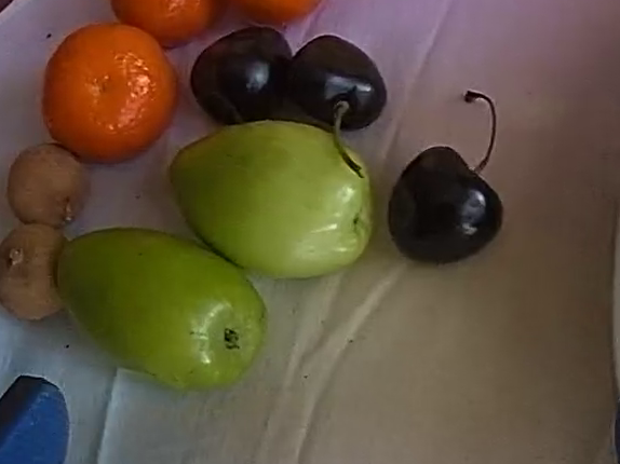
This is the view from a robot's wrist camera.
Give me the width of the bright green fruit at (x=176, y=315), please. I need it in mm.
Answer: 34
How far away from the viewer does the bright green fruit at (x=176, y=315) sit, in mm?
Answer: 147
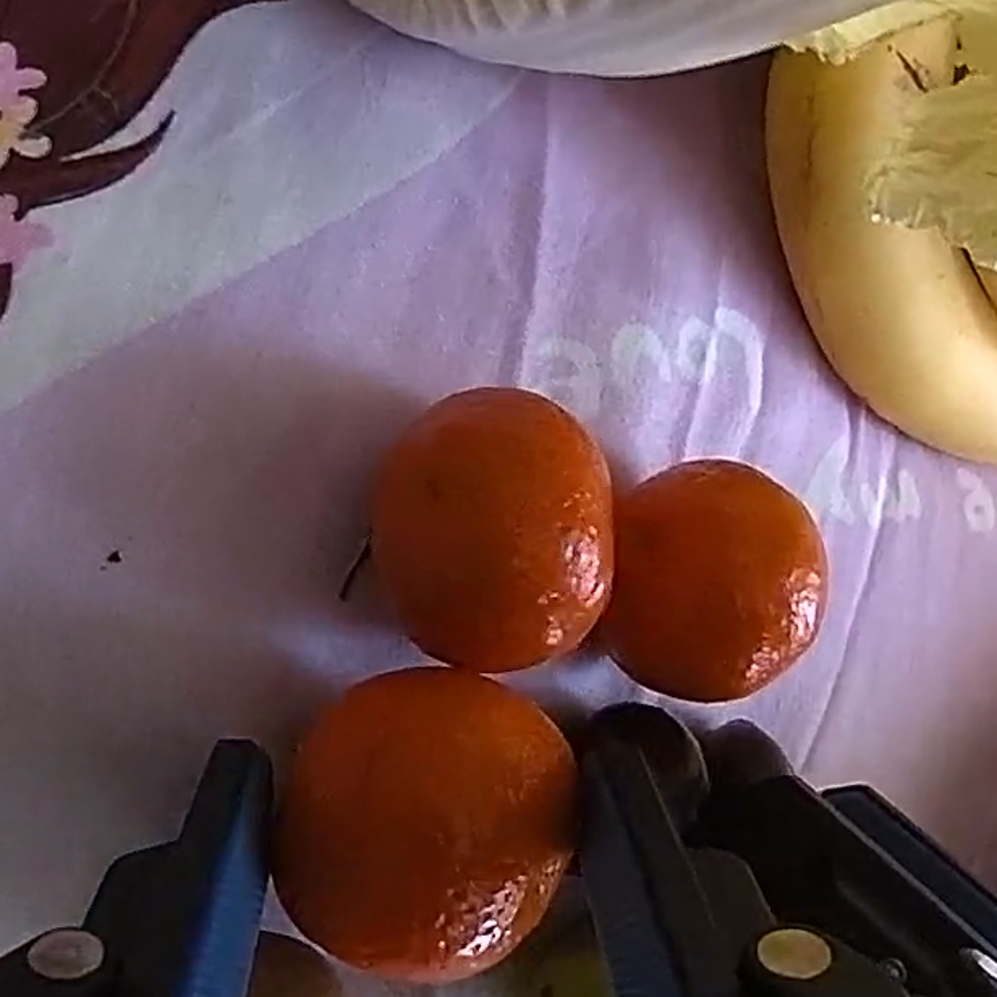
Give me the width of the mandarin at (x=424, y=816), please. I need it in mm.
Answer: 36
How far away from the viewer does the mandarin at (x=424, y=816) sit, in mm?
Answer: 110
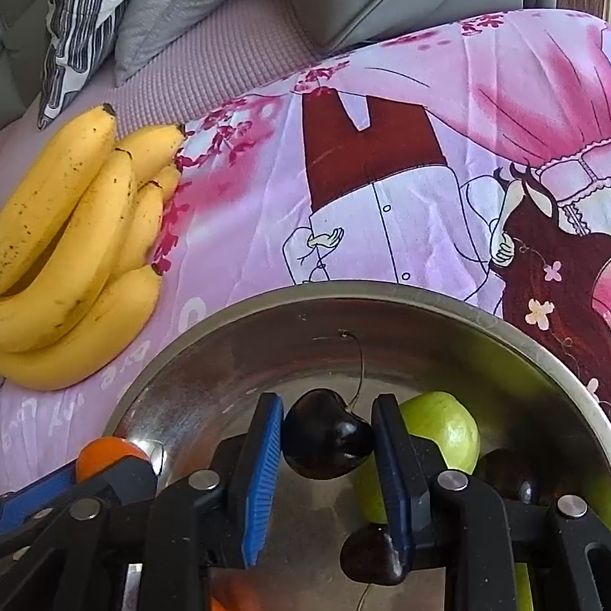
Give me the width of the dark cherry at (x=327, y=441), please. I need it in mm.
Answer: 26
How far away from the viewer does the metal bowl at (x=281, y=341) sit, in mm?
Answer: 172
